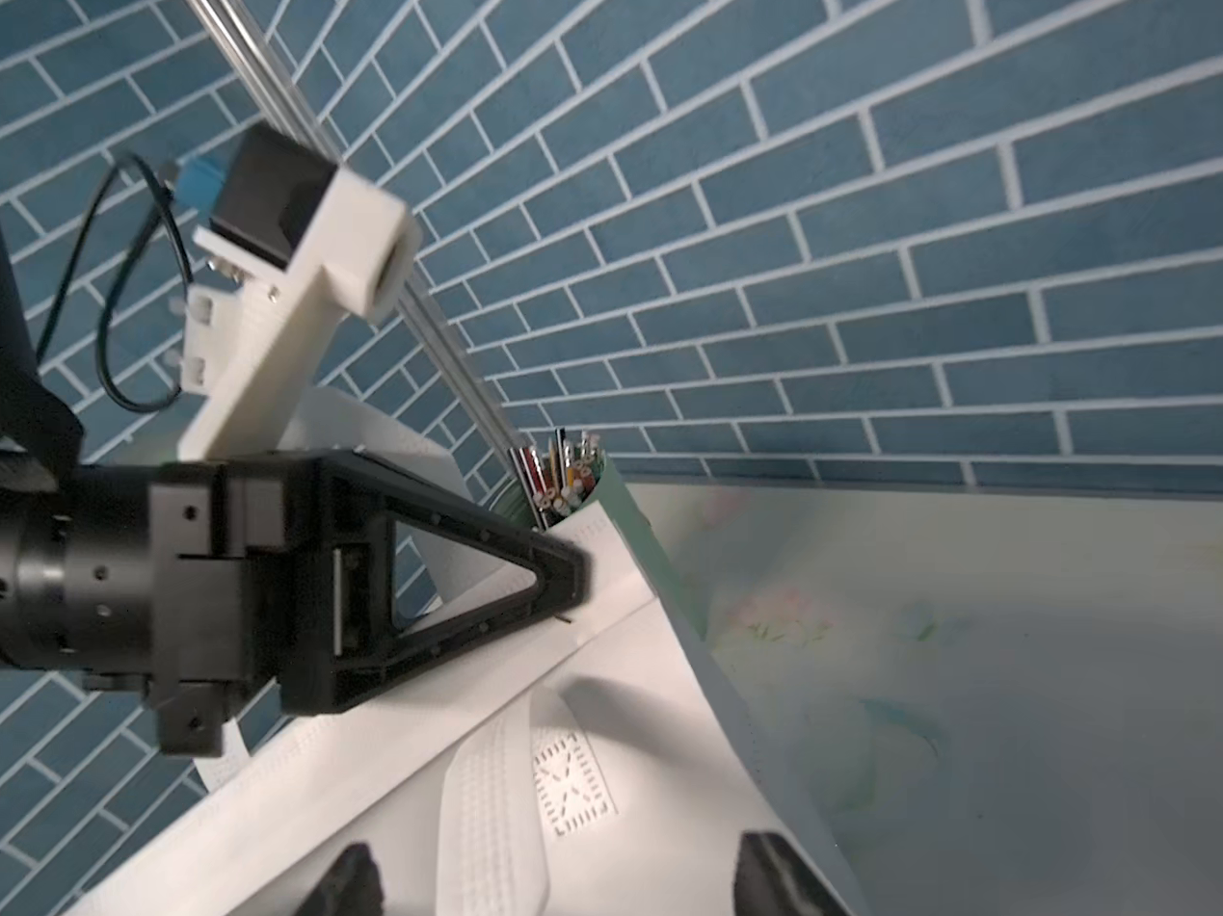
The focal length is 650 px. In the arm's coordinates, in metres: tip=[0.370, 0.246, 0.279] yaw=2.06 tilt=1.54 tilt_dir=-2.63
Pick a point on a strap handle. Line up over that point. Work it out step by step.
Strap handle: pixel (491, 824)
Going straight down, the gripper lands: below the image
Error right in the image ~ -0.038 m
Error up in the image ~ 0.043 m
Image right, in the arm's axes = (cos(yaw), sin(yaw)) = (cos(2.06), sin(2.06)) = (-0.470, 0.883)
Image up, in the arm's axes = (-sin(yaw), cos(yaw)) = (-0.883, -0.470)
Move = error right * image right + error up * image up = -0.038 * (-0.470, 0.883) + 0.043 * (-0.883, -0.470) = (-0.020, -0.054) m
Target = tip + move = (0.370, 0.246) + (-0.020, -0.054) = (0.350, 0.192) m
Length of the move = sqrt((-0.020)**2 + (-0.054)**2) = 0.058 m
Lined up already (within 0.02 m)? 0.058 >= 0.02, so no
